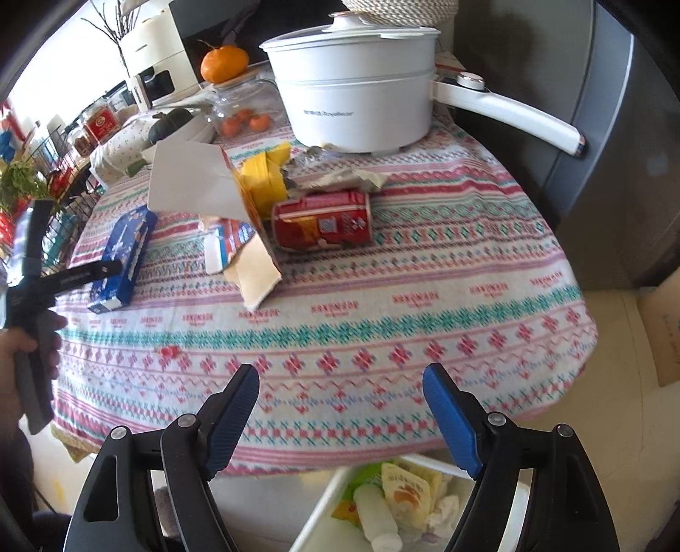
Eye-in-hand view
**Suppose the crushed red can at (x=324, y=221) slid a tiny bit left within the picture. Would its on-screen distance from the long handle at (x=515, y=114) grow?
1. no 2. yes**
2.

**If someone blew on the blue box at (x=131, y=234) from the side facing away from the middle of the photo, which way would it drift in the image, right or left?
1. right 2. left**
1.

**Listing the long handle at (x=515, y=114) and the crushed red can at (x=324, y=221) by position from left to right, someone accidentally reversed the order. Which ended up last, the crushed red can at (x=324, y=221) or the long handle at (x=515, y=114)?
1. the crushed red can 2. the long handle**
1.

